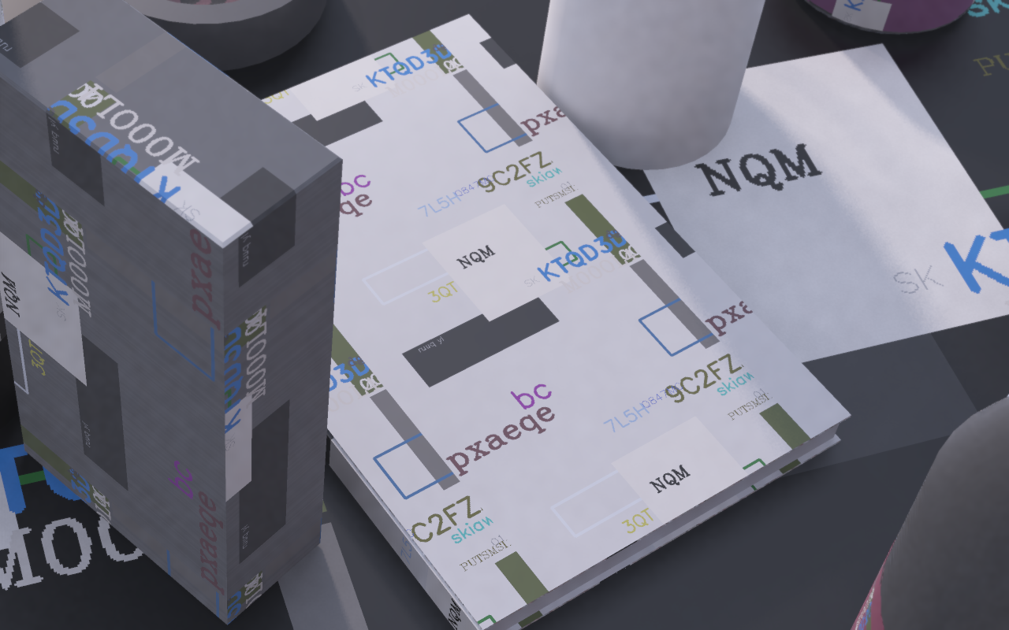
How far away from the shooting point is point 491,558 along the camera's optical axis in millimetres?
584

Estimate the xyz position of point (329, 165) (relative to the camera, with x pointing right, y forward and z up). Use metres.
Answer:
(-0.041, 0.461, 0.035)

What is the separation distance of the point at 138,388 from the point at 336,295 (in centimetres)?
13.0

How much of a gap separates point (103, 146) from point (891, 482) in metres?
0.299

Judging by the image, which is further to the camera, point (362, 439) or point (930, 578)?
point (362, 439)

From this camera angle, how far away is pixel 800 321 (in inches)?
26.54

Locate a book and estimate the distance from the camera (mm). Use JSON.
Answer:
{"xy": [527, 340], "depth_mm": 637}

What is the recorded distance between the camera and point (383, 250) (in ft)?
2.148

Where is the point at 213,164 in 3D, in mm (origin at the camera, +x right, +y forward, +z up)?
(-68, 457, 35)

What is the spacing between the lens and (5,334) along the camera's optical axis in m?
0.585

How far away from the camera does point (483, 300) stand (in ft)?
2.119

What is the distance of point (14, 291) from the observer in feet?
1.770

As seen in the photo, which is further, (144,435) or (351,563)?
(351,563)

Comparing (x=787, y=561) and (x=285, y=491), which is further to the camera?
(x=787, y=561)

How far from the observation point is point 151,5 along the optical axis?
704 mm

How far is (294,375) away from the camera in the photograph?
51.3 cm

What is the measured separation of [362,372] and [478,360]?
38mm

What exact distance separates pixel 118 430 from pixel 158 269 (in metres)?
0.090
